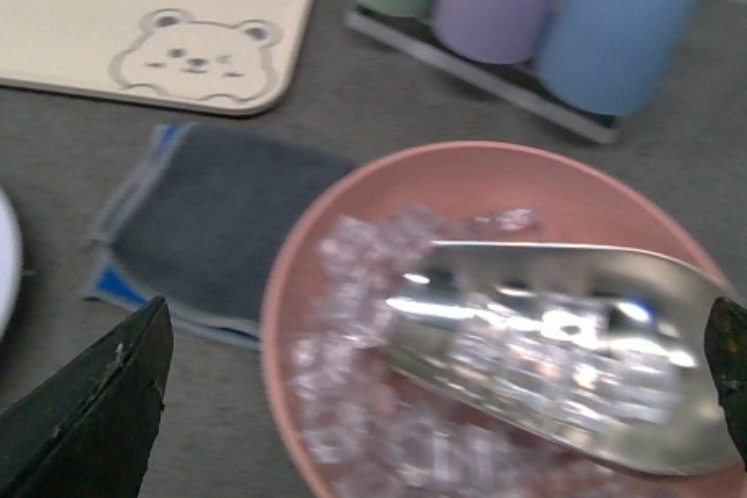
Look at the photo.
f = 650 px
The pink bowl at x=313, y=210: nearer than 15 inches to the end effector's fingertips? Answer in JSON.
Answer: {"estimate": true}
